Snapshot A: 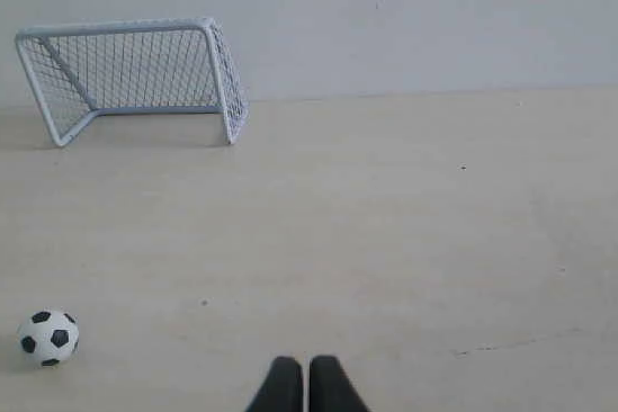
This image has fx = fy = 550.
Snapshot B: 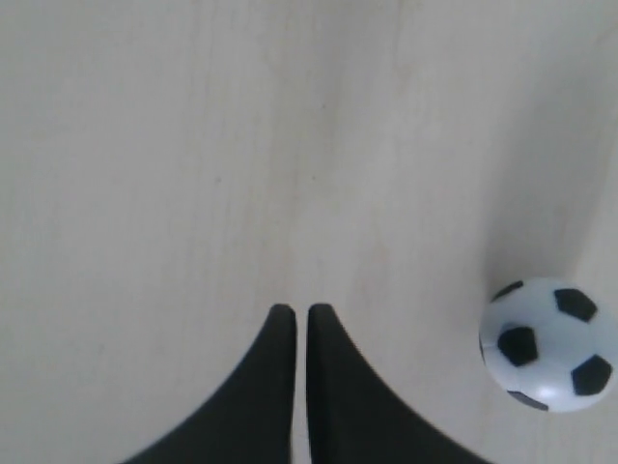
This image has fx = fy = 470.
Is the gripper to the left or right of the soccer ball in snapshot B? Left.
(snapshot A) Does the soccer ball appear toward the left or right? Left.
